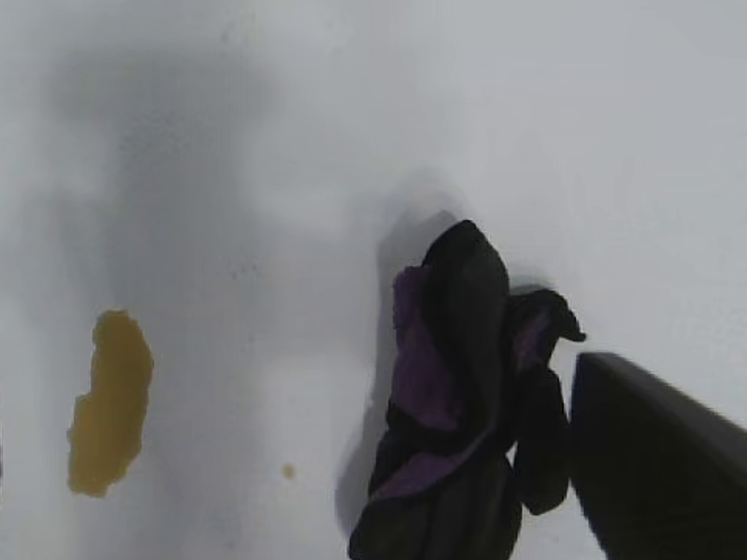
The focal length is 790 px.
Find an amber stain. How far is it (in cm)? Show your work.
Position in the image: (107, 423)
Opposite edges: (96, 496), (124, 311)
Apparent span = √((124 - 96)² + (496 - 311)²) = 187 px
Real span ≈ 7.7 cm
Depth = focal length · real span / apparent span = 790 · 7.7 / 187 = 32.5 cm
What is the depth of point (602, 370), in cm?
11.0
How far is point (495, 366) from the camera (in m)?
0.243
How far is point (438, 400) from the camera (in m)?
0.245
